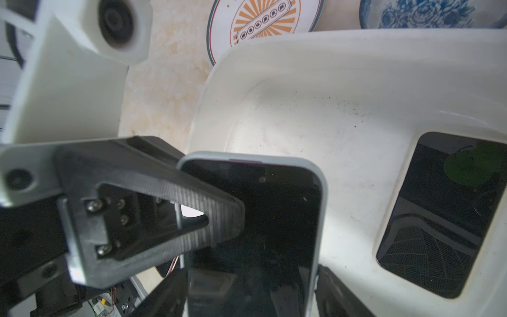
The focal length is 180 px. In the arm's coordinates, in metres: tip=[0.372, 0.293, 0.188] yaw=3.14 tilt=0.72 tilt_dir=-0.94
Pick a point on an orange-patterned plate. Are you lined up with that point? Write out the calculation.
Orange-patterned plate: at (260, 21)
Spot straight below the gripper: (308, 217)
Offset right in the image ~ -0.065 m
Offset up in the image ~ 0.289 m
Image right, in the arm's axes = (cos(yaw), sin(yaw)) = (cos(3.14), sin(3.14)) = (-1.000, 0.002)
Image up, in the arm's axes = (-sin(yaw), cos(yaw)) = (-0.002, -1.000)
Move = offset right * image right + offset up * image up = -0.065 * (-1.000, 0.002) + 0.289 * (-0.002, -1.000) = (0.064, -0.289) m
Goal = tip + move = (0.372, 0.293) + (0.064, -0.289) = (0.436, 0.004) m
Distance to move = sqrt(0.064**2 + (-0.289)**2) = 0.296 m
Lined up (within 0.02 m)? 0.296 >= 0.02, so no
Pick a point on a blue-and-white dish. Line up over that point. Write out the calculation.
Blue-and-white dish: at (428, 11)
Spot straight below the gripper: (308, 217)
Offset right in the image ~ 0.132 m
Offset up in the image ~ 0.213 m
Image right, in the arm's axes = (cos(yaw), sin(yaw)) = (cos(3.14), sin(3.14)) = (-1.000, 0.002)
Image up, in the arm's axes = (-sin(yaw), cos(yaw)) = (-0.002, -1.000)
Move = offset right * image right + offset up * image up = 0.132 * (-1.000, 0.002) + 0.213 * (-0.002, -1.000) = (-0.132, -0.213) m
Goal = tip + move = (0.372, 0.293) + (-0.132, -0.213) = (0.240, 0.080) m
Distance to move = sqrt((-0.132)**2 + (-0.213)**2) = 0.251 m
Already lined up (within 0.02 m)? 0.251 >= 0.02, so no
